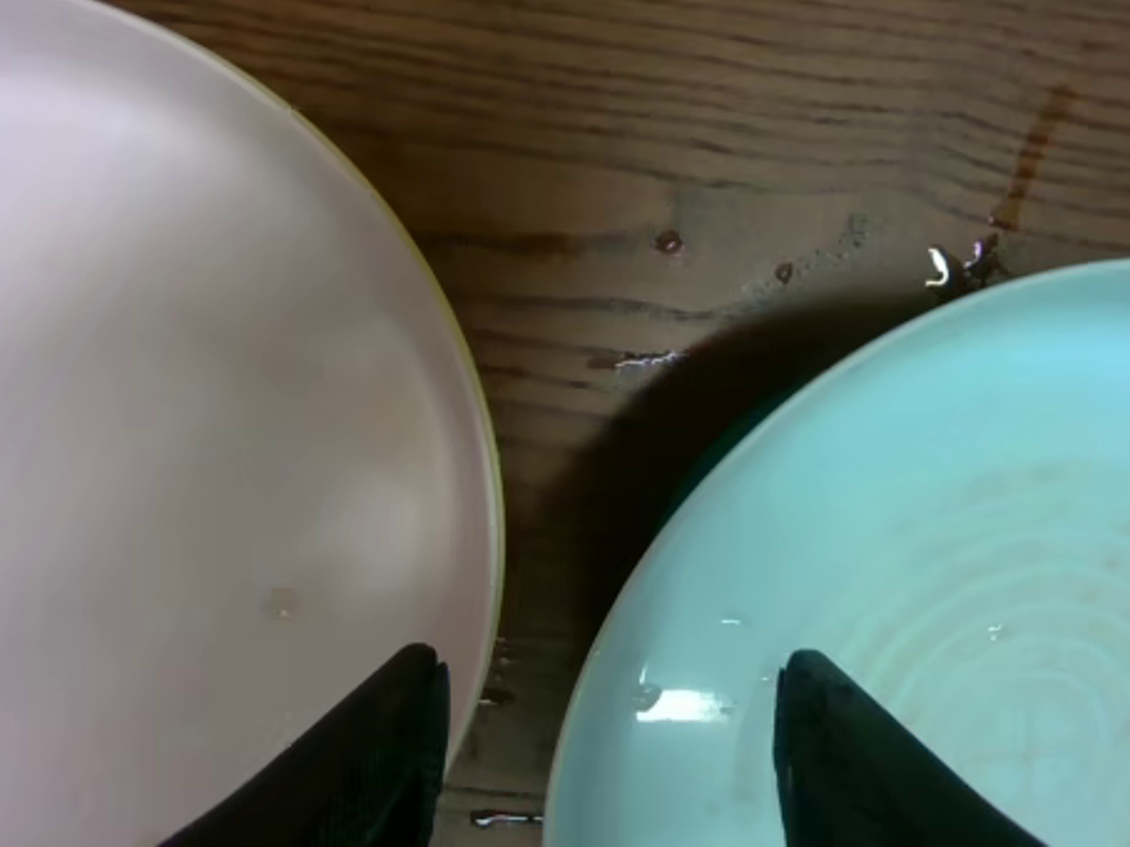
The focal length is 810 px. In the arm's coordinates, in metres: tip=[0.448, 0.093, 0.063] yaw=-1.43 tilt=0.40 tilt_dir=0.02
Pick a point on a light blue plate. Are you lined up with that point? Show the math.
Light blue plate: pixel (1026, 519)
Where the gripper would land: (591, 546)
Gap right in the image: about 0.085 m
Gap up in the image: about 0.007 m
Image right, in the arm's axes = (cos(yaw), sin(yaw)) = (cos(-1.43), sin(-1.43)) = (0.140, -0.990)
Image up, in the arm's axes = (-sin(yaw), cos(yaw)) = (0.990, 0.140)
Move = gap right * image right + gap up * image up = 0.085 * (0.140, -0.990) + 0.007 * (0.990, 0.140) = (0.019, -0.083) m
New position = tip + move = (0.448, 0.093) + (0.019, -0.083) = (0.467, 0.010) m
Distance to move = sqrt(0.019^2 + (-0.083)^2) = 0.085 m
Lined up (within 0.02 m)? 0.085 >= 0.02, so no
